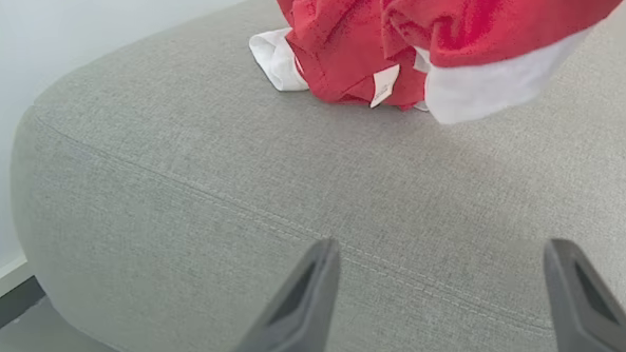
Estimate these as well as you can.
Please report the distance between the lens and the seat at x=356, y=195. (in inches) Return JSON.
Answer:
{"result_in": 14.8}
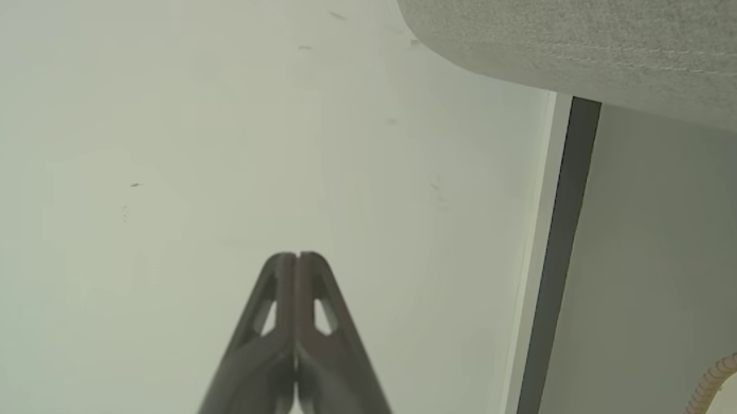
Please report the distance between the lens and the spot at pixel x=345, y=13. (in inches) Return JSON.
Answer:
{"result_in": 23.3}
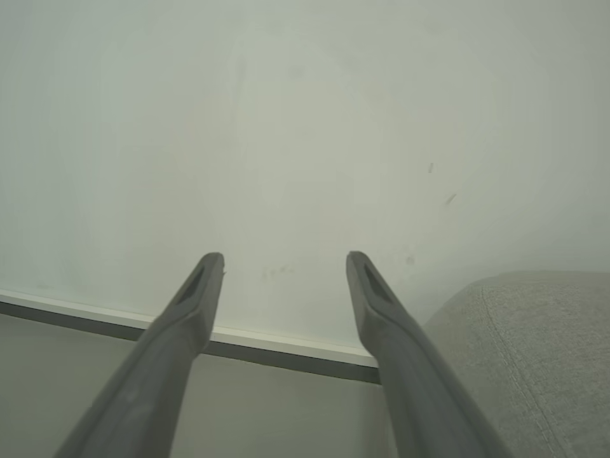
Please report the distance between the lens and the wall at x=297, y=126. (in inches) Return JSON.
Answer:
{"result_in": 15.5}
